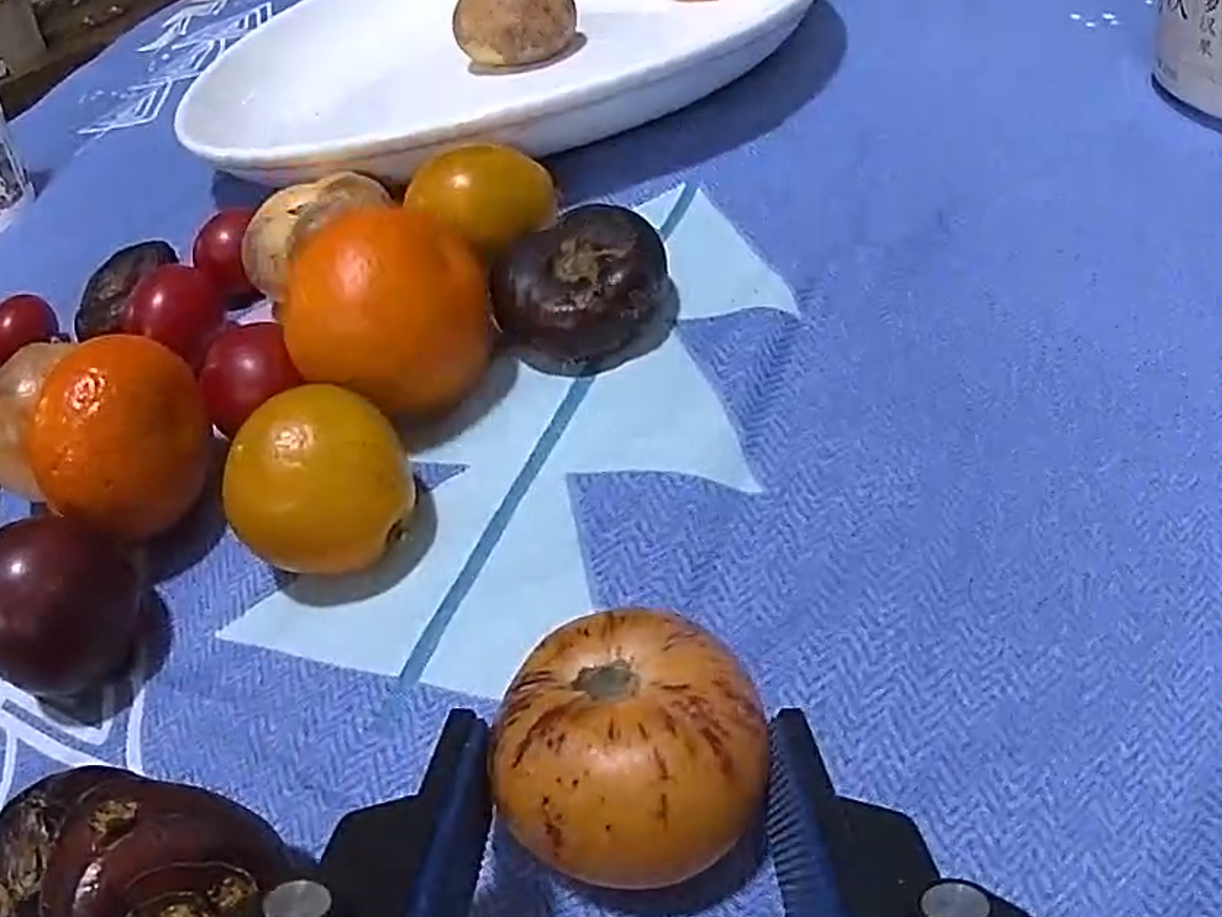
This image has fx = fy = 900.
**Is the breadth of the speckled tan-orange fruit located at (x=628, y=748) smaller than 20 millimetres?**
no

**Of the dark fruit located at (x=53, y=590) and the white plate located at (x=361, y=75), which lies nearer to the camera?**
the dark fruit

